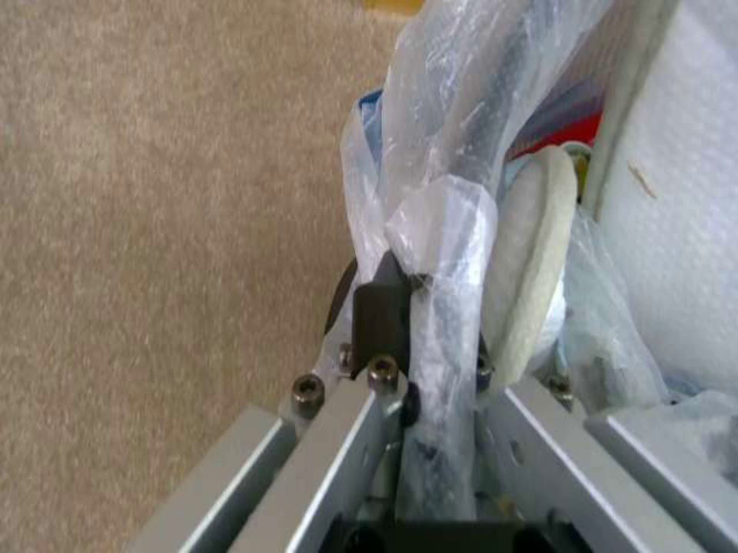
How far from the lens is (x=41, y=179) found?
358mm

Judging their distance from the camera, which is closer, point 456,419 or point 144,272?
point 456,419

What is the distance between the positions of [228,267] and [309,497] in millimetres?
346

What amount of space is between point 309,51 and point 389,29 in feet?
0.378

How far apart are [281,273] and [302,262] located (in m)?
0.024

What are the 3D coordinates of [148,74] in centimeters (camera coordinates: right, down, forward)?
(-24.0, -16.9, 40.8)

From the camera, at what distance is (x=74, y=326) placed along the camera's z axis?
1.100ft

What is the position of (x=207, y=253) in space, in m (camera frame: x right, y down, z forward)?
(-0.162, -0.019, 0.379)

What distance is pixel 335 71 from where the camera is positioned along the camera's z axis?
0.467 metres

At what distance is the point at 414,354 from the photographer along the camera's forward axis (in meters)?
0.105

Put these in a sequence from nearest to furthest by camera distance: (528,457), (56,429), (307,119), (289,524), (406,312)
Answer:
1. (289,524)
2. (528,457)
3. (406,312)
4. (56,429)
5. (307,119)

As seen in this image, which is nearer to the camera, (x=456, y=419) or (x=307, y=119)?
(x=456, y=419)

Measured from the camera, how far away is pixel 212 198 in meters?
0.392

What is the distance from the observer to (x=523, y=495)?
0.086m

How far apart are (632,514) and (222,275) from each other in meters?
0.372

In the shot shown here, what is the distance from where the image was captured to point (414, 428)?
100 millimetres

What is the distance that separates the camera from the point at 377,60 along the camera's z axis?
48.7 centimetres

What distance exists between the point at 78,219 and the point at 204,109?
149mm

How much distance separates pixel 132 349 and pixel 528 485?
14.34 inches

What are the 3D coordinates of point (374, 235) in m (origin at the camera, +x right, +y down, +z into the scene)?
(0.003, -0.013, 0.143)

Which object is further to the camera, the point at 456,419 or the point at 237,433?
the point at 456,419

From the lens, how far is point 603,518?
63 mm

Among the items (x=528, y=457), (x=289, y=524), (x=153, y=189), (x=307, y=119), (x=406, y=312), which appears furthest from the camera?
(x=307, y=119)
